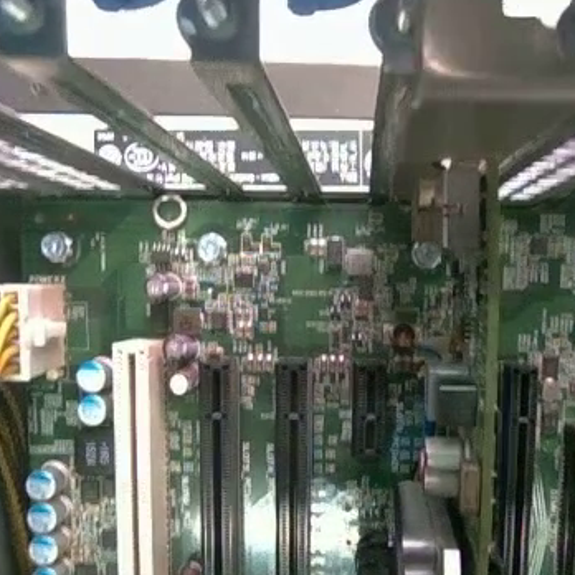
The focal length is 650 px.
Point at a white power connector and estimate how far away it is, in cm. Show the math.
Location: (42, 301)
Edge pixels: (20, 285), (20, 380)
Apparent span = 380 − 285 = 95 px
Physical span ≈ 2.3 cm
Distance = focal length × physical span / apparent span = 650 × 2.3 / 95 = 15.7 cm
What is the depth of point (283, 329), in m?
0.179
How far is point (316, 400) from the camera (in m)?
0.181
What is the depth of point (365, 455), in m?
0.180
